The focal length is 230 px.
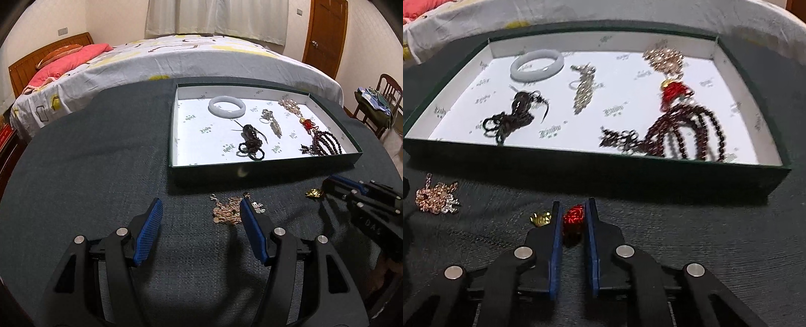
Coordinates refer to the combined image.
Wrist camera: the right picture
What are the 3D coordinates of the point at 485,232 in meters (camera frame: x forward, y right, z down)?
(0.135, -0.079, 0.048)

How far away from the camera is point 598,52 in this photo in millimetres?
278

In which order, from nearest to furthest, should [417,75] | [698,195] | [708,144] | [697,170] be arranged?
1. [697,170]
2. [698,195]
3. [708,144]
4. [417,75]

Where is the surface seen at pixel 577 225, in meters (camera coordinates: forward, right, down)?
(0.130, -0.015, 0.037)

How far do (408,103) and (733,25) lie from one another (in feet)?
2.108

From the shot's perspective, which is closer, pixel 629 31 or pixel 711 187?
pixel 711 187

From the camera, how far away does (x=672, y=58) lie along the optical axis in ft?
0.813

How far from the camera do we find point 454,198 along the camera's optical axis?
149mm

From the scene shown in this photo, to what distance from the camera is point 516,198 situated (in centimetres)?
15.1

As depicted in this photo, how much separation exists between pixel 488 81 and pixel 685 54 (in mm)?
263

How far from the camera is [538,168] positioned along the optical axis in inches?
5.78

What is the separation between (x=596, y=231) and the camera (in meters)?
0.093

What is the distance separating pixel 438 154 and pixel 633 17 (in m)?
0.459

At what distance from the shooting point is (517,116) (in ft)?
0.635

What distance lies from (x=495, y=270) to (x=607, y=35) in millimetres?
287

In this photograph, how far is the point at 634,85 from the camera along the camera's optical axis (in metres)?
0.227

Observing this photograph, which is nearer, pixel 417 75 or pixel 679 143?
pixel 679 143
